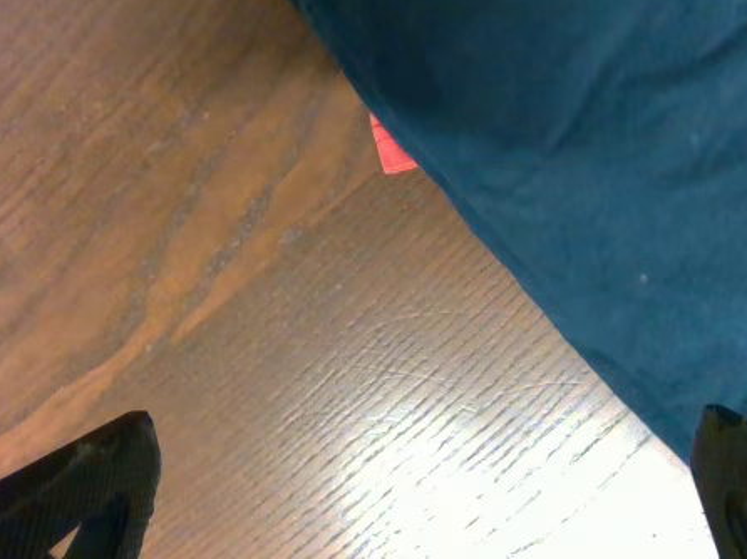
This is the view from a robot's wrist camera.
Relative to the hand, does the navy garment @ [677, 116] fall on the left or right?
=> To line up with the navy garment @ [677, 116], the gripper must shift right.
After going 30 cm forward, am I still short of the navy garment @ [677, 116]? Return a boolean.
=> false
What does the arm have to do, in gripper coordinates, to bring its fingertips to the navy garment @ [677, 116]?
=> The TCP reaches the navy garment @ [677, 116] after a tool-frame translation of 9.5 cm right, 3.5 cm up and 13.4 cm forward.
